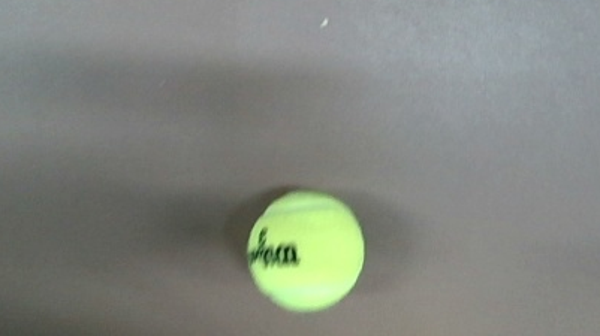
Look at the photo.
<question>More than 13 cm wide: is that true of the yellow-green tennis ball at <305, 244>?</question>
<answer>No.</answer>
